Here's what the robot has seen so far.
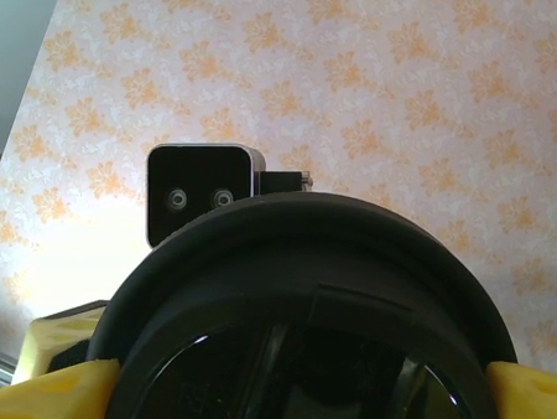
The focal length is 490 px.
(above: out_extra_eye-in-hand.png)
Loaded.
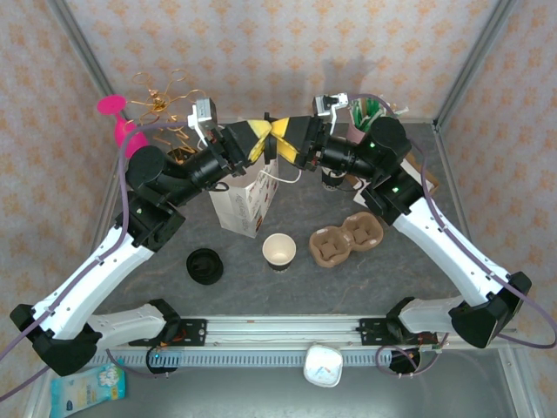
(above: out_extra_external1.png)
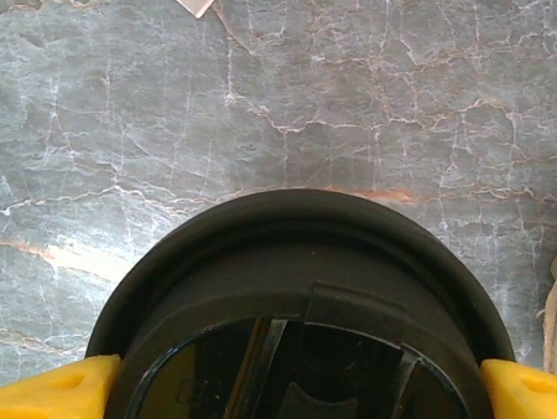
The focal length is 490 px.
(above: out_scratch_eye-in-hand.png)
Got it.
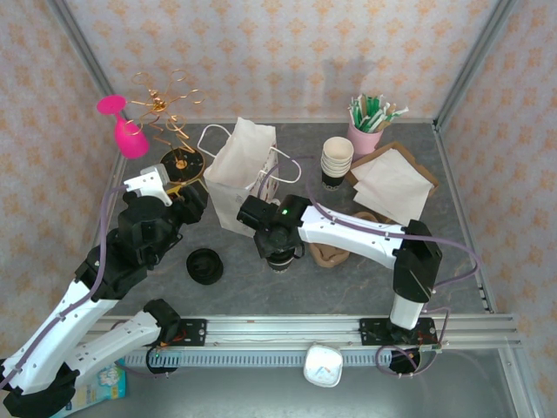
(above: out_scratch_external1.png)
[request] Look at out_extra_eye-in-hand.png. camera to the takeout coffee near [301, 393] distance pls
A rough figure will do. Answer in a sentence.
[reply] The camera is separated from the takeout coffee near [301, 393] by 82 mm.
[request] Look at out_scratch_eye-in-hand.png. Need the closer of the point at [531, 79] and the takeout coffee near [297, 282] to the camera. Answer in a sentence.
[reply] Measured from the camera, the closer of the point at [531, 79] and the takeout coffee near [297, 282] is the takeout coffee near [297, 282].
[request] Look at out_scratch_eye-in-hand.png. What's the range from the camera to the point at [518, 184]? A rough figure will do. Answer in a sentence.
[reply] The distance between the lens and the point at [518, 184] is 202 mm.
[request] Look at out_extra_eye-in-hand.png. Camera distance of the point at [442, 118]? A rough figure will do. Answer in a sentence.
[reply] The camera sees the point at [442, 118] at a depth of 648 mm.
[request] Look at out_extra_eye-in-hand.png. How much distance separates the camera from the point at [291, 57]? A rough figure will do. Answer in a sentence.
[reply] The z-distance from the camera to the point at [291, 57] is 656 mm.
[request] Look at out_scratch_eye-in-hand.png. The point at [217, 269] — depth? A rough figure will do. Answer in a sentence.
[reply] The point at [217, 269] appears at a camera distance of 83 mm.
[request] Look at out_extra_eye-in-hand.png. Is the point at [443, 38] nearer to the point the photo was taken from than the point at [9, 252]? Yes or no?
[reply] yes
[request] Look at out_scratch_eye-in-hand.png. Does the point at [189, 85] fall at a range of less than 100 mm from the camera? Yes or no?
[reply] no
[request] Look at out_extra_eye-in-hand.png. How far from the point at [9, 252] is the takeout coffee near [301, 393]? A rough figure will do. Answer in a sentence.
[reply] Between the takeout coffee near [301, 393] and the point at [9, 252], the distance is 778 mm.
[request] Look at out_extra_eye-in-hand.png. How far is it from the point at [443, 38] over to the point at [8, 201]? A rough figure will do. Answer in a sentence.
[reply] The distance of the point at [443, 38] from the point at [8, 201] is about 664 mm.
